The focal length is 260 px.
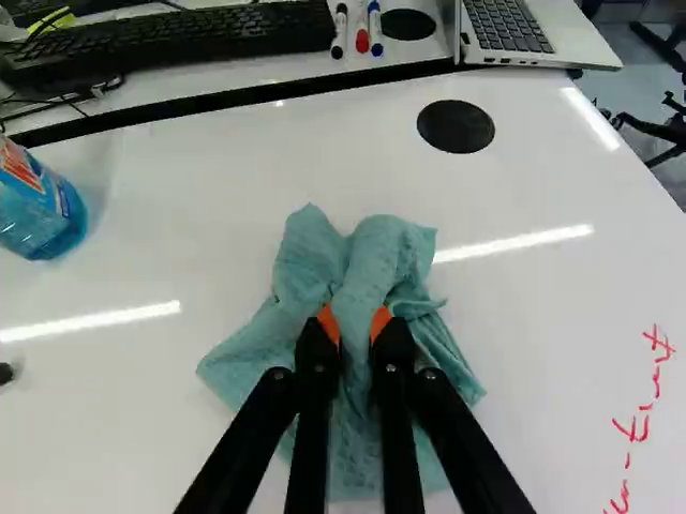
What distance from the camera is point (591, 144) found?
289 millimetres

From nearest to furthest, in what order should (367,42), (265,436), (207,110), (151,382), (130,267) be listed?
1. (265,436)
2. (151,382)
3. (130,267)
4. (207,110)
5. (367,42)

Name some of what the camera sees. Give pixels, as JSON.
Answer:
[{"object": "green towel", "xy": [370, 262]}]

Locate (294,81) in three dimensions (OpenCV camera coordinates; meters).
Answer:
(-0.076, -0.239, 0.329)

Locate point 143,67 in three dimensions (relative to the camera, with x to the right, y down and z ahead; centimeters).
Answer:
(-27.9, -26.5, 33.1)

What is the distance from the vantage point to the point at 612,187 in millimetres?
264

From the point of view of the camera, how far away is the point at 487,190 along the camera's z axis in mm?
264

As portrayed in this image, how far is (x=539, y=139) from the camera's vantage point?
0.292 m

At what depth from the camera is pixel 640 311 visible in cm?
21.2

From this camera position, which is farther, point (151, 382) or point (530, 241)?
point (530, 241)

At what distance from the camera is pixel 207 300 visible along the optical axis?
0.218m

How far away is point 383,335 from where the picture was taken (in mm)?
135

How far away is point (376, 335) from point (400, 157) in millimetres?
217

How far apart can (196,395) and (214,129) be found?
28.5 centimetres

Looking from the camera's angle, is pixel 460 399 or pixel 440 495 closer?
pixel 460 399

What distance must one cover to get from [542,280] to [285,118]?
323 millimetres

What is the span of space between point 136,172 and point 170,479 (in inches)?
11.41

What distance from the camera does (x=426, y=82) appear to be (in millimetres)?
332
